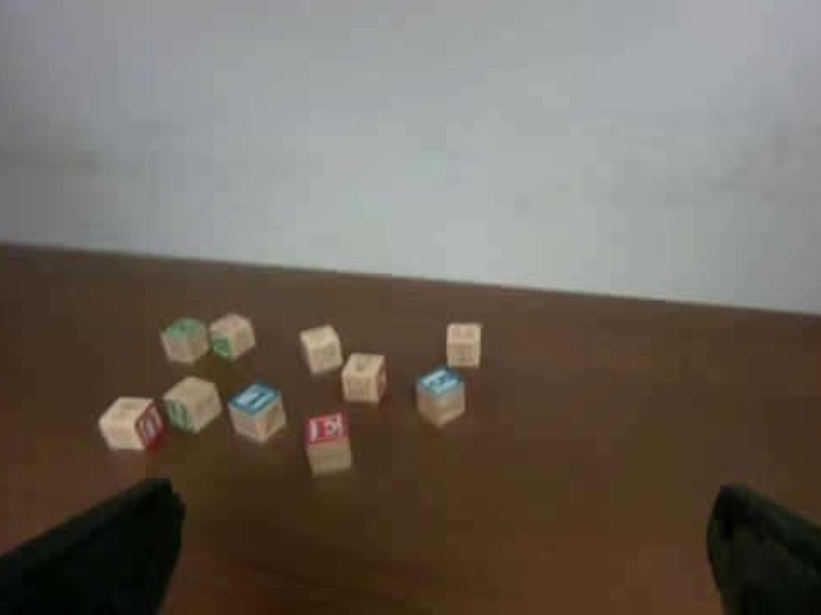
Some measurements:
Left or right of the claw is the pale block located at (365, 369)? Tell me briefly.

Left for the pale block located at (365, 369).

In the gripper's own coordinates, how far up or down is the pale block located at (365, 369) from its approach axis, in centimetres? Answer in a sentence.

Move the gripper 17.5cm down.

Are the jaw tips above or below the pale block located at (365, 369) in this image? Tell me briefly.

In the image, the jaw tips are below the pale block located at (365, 369).

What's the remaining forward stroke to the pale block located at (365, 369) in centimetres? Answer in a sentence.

That'd be 33.6cm.

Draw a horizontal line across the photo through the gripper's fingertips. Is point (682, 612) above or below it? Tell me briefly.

In the photo, point (682, 612) is below the gripper's fingertips.

